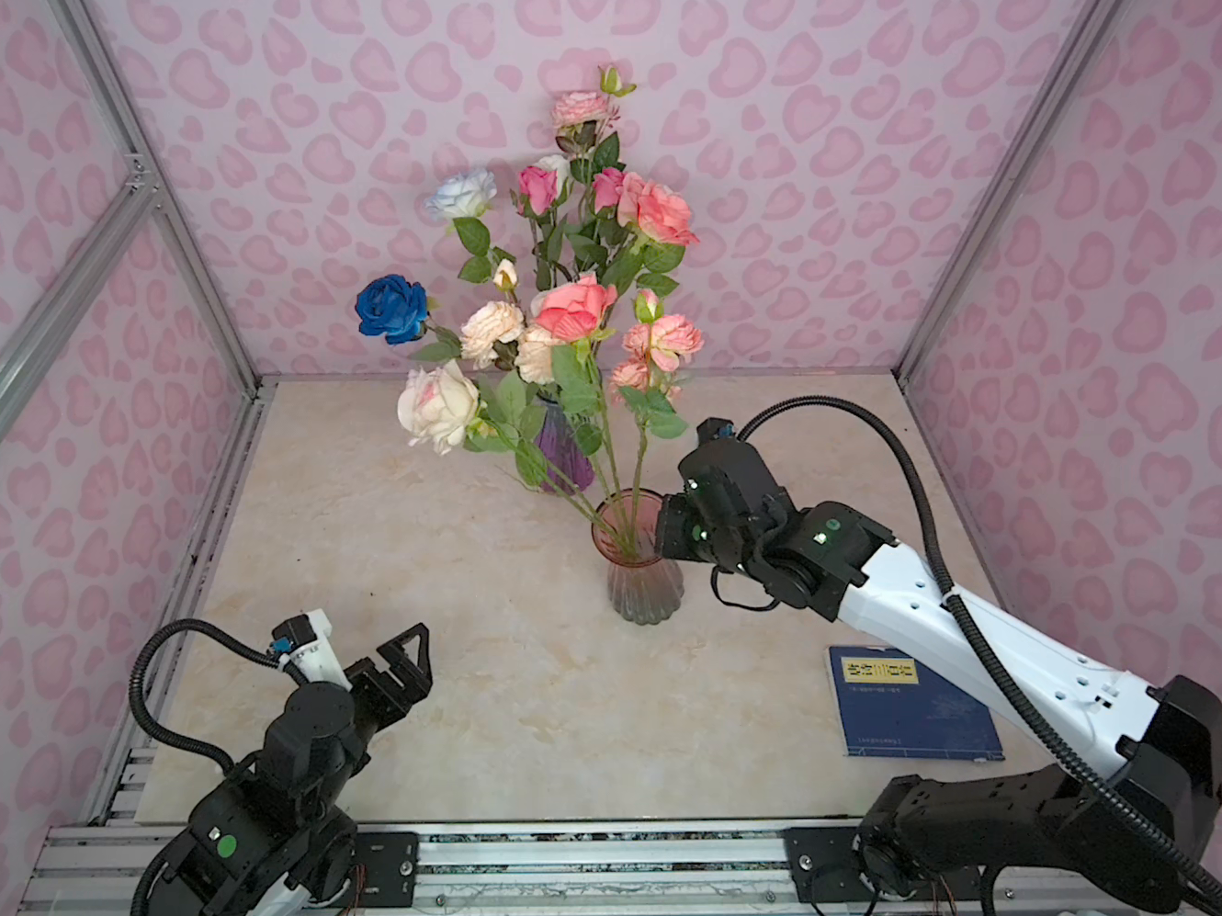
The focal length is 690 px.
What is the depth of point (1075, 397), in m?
0.893
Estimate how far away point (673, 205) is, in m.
0.750
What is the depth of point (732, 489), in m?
0.571
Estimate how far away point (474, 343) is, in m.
0.690
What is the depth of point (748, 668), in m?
0.901
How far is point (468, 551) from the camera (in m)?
1.014
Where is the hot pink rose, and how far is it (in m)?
(605, 186), 0.828 m
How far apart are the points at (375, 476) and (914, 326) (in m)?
0.954
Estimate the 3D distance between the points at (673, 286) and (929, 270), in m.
0.552
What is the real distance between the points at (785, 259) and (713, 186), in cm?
18.6
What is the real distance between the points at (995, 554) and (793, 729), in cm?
46.5
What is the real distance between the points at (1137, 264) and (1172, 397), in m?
0.163
